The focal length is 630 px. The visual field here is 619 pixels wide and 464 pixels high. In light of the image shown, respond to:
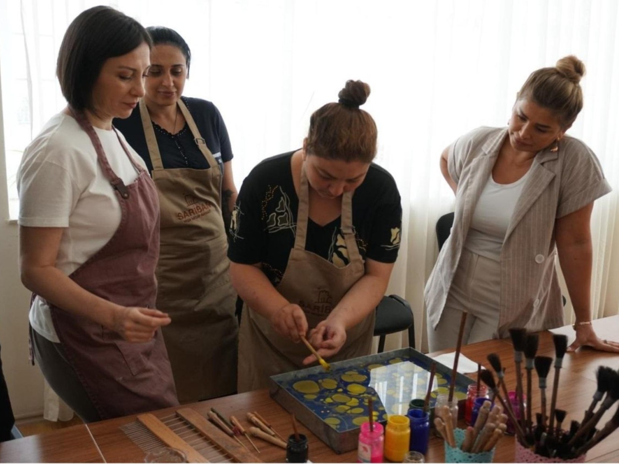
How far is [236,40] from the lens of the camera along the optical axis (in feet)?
9.64

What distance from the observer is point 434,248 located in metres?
3.70

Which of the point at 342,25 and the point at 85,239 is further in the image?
the point at 342,25

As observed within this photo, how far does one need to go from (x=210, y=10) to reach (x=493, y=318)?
70.7 inches

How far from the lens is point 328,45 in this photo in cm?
318

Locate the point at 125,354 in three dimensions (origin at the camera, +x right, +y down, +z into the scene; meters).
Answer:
(-0.46, 0.31, 1.60)

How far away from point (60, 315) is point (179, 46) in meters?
1.05

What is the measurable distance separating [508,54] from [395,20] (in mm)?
807

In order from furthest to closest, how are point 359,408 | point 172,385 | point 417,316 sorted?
1. point 417,316
2. point 172,385
3. point 359,408

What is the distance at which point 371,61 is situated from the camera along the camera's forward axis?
10.9ft

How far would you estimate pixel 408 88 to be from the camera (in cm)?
346

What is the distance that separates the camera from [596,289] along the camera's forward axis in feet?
14.7

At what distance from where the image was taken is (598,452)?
1394mm

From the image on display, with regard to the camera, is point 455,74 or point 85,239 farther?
point 455,74

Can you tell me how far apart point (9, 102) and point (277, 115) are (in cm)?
119

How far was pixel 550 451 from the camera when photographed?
112 cm

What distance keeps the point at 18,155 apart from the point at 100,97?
1.35 m

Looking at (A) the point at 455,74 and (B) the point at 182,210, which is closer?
(B) the point at 182,210

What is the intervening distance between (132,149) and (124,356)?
22.8 inches

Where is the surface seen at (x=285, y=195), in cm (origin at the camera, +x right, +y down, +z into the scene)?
(-7, -10, 175)

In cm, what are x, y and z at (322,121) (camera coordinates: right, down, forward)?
(3, -28, 159)

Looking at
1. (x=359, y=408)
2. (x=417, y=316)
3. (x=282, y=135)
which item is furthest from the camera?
(x=417, y=316)

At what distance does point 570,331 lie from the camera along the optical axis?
84.3 inches
